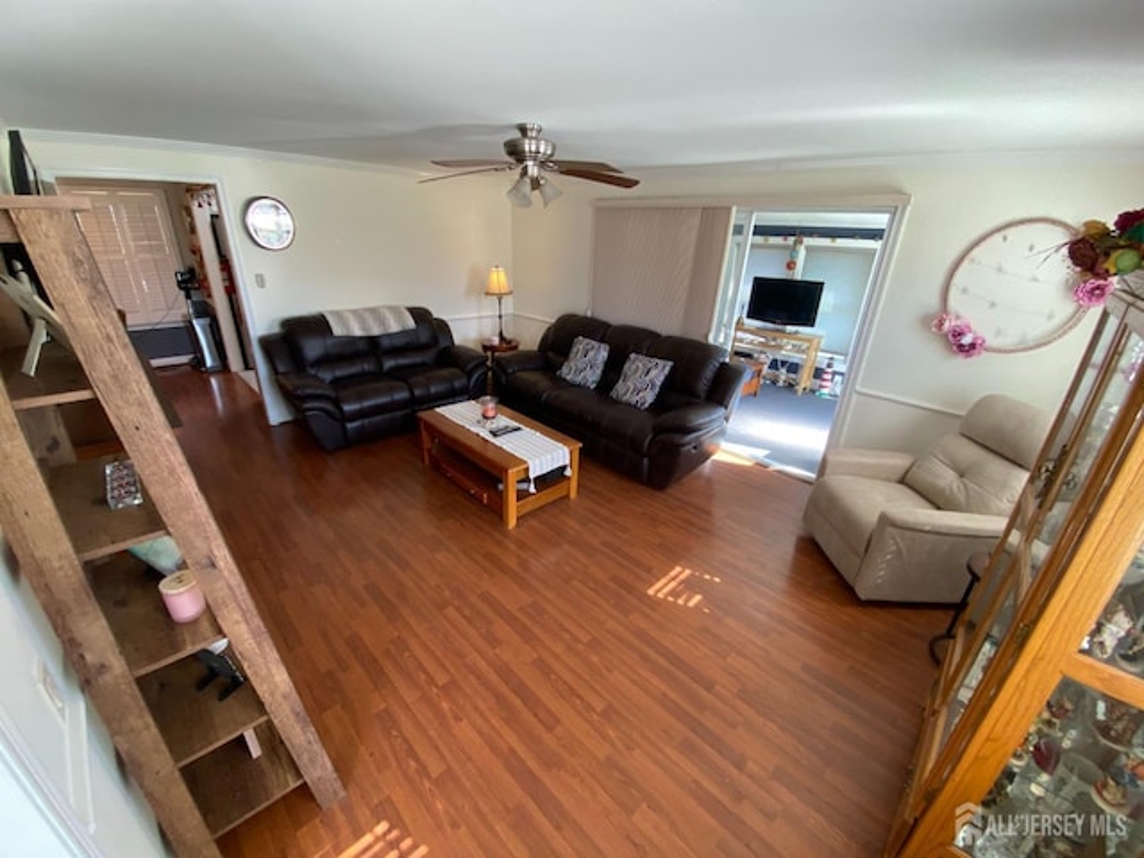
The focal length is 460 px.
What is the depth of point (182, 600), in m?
1.174
